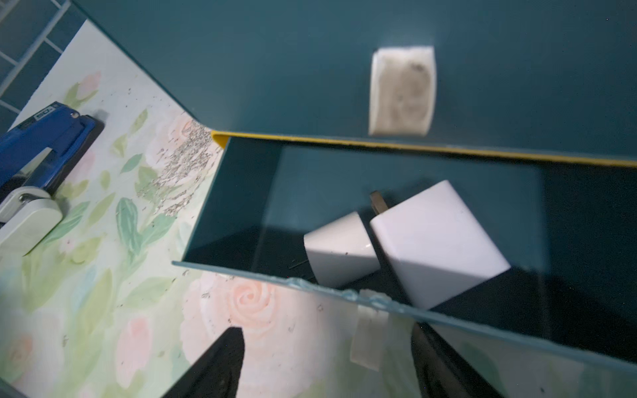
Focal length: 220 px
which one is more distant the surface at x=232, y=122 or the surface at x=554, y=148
The surface at x=232, y=122.
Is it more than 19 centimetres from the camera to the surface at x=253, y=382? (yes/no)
no
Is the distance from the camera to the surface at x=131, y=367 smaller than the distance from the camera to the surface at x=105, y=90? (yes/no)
yes
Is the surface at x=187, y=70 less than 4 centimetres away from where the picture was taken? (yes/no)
no
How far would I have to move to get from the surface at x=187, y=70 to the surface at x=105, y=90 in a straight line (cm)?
My estimate is 32.6 centimetres.
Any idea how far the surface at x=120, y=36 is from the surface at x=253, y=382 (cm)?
That's roughly 17.5 centimetres.
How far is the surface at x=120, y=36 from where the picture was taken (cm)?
Roughly 7.6 centimetres.
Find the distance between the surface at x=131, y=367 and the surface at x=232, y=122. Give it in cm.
About 18.7 centimetres, straight-line.
